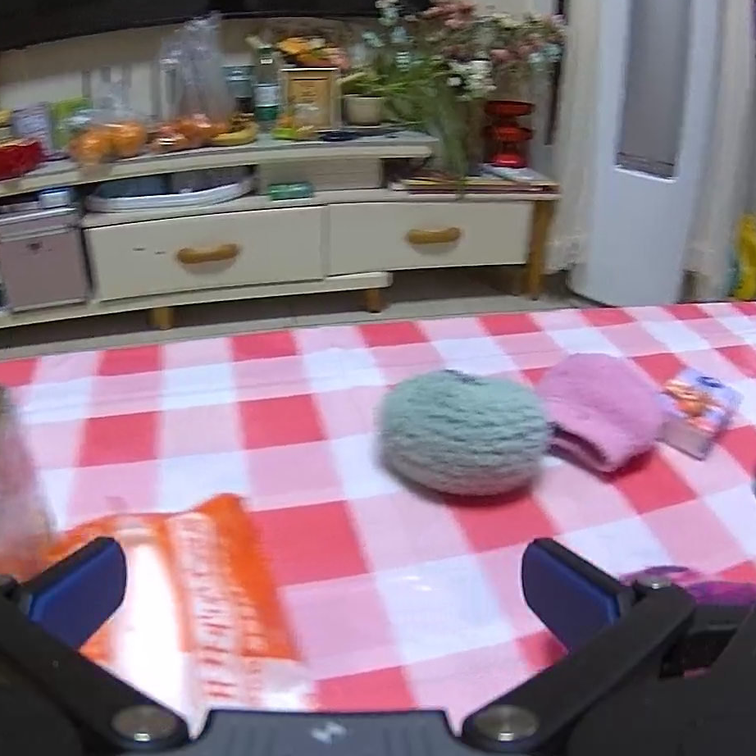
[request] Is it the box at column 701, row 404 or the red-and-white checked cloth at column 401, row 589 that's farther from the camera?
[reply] the box
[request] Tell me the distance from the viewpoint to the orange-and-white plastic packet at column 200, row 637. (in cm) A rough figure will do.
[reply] 18 cm
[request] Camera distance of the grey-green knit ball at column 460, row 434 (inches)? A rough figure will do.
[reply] 12 in
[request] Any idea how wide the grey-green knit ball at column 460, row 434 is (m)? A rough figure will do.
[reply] 0.07 m
